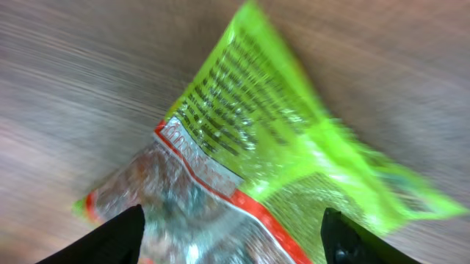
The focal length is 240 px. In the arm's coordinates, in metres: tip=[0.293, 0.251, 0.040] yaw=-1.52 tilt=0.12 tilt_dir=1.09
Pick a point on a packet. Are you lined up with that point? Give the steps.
Packet: at (252, 161)
Where the gripper would land: (240, 170)
Gap right in the image ≈ 0.006 m
Gap up in the image ≈ 0.006 m
Image right, in the arm's axes = (cos(yaw), sin(yaw)) = (cos(-1.52), sin(-1.52)) = (0.051, -0.999)
Image up, in the arm's axes = (-sin(yaw), cos(yaw)) = (0.999, 0.051)
Move = gap right * image right + gap up * image up = 0.006 * (0.051, -0.999) + 0.006 * (0.999, 0.051) = (0.006, -0.006) m
New position = tip + move = (0.293, 0.251) + (0.006, -0.006) = (0.299, 0.245) m
Distance to move = sqrt(0.006^2 + (-0.006)^2) = 0.008 m
Lined up (within 0.02 m)? 0.008 < 0.02, so yes
